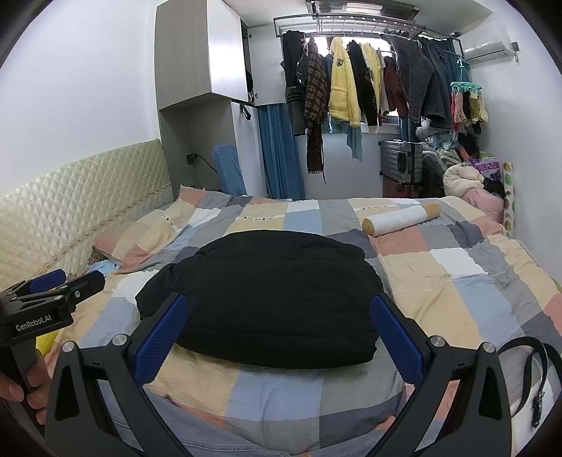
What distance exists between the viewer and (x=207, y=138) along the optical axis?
1.65 m

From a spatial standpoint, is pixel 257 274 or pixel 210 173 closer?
pixel 257 274

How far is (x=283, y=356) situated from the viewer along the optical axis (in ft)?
1.01

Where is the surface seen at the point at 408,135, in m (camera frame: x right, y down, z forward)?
(1.458, -1.071, 1.928)

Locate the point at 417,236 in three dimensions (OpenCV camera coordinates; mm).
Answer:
(522, 18, 692)

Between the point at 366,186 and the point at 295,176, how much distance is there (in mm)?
886

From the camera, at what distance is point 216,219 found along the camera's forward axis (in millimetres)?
1073

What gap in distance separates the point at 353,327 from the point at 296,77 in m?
1.71

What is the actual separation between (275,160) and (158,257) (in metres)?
1.88

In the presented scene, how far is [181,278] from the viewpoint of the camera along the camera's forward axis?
41.6cm

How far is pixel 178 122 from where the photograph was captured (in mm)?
1468

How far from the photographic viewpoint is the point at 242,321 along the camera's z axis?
32.8 centimetres

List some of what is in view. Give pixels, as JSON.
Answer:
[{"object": "black strap", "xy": [527, 372]}, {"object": "rail", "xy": [351, 31]}]

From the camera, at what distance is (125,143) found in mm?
1054

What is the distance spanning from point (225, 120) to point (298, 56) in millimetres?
789

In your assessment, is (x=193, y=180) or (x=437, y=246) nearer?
(x=437, y=246)

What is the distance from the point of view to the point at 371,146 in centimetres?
223.9

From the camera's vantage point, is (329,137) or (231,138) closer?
(231,138)
